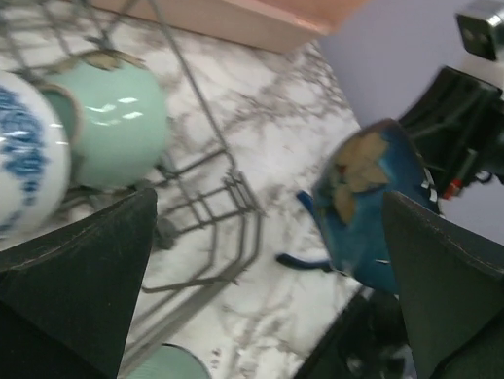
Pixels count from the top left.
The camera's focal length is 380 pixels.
Operator: How broad is the pale teal bowl at [108, 100] in meters? Leave out the unit.
Robot: 0.078
Operator: Say which is more distant from the camera: the pale teal bowl at [108, 100] or the blue-patterned bowl at [378, 162].
Robot: pale teal bowl
Operator: Tell me how far it is between the pale teal bowl at [108, 100] and the white bowl at [19, 144]. Answer in meters. Leave out the unit.
Robot: 0.068
